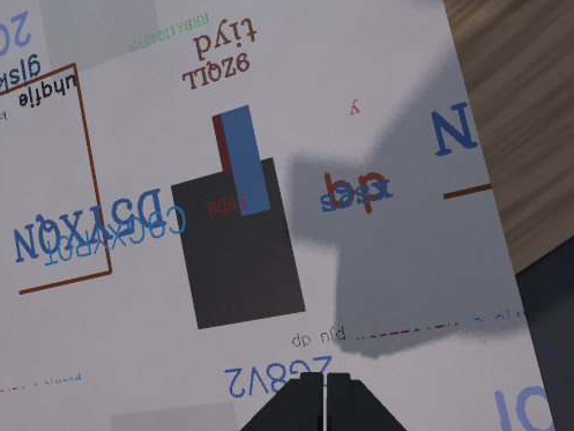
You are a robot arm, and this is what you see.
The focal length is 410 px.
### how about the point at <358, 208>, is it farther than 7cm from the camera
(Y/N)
Y

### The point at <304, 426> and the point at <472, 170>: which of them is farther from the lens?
the point at <472, 170>

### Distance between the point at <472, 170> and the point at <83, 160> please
approximately 14.0cm

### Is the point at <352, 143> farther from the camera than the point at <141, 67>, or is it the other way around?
the point at <141, 67>

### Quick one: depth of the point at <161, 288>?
approximately 15.3cm

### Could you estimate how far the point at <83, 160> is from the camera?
approximately 16.4cm

